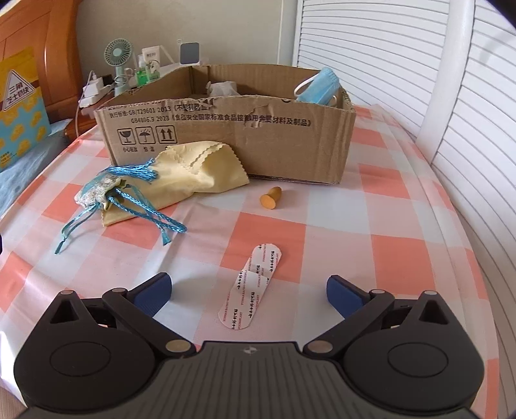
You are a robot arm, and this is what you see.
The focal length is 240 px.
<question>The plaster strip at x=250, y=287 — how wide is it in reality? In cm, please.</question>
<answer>Just about 2.0 centimetres.</answer>
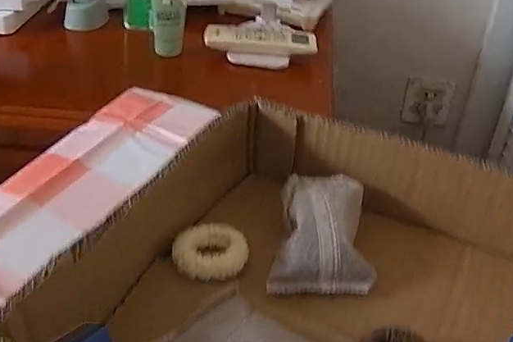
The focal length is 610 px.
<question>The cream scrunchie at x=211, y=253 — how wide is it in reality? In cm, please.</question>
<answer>Just about 4.5 centimetres.</answer>
